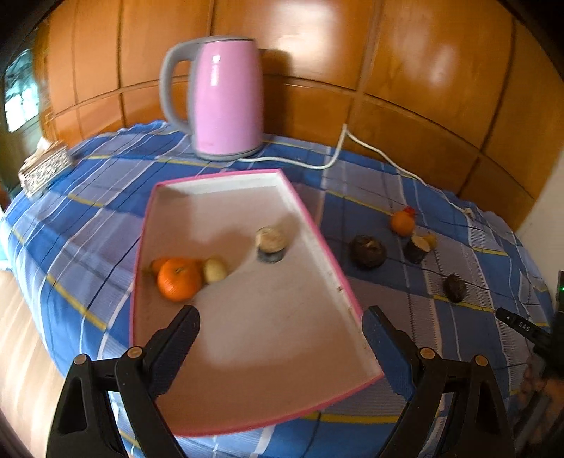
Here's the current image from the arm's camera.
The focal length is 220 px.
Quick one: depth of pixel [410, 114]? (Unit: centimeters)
about 37 cm
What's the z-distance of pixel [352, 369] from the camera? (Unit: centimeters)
about 16 cm
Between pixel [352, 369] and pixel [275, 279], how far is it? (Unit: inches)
about 4 in
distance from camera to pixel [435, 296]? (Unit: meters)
about 0.23 m
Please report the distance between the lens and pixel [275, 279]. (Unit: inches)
about 8 in
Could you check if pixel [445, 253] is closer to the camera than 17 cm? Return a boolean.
false
